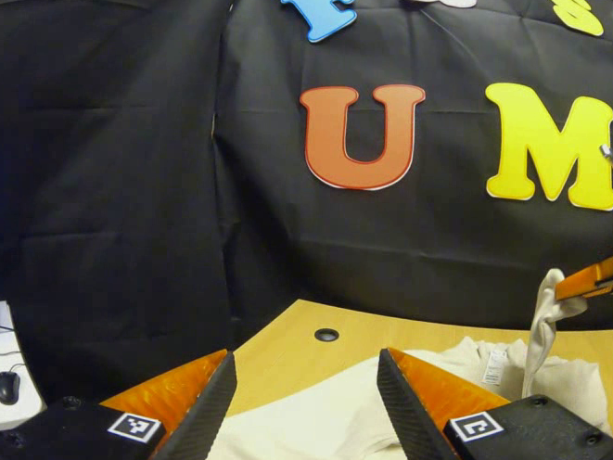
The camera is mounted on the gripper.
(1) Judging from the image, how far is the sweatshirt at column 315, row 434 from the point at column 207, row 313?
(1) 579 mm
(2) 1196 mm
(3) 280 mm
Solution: (1)
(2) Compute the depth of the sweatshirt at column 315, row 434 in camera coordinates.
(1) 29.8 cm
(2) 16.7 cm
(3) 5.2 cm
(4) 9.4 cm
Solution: (1)
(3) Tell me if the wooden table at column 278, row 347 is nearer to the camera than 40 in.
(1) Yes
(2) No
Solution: (1)
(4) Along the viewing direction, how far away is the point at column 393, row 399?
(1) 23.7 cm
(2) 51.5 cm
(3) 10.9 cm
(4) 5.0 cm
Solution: (3)
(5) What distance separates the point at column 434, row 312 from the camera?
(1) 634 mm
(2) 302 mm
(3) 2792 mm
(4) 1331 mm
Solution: (1)
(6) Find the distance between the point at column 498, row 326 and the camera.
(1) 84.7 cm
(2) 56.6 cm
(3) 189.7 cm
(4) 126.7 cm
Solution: (2)
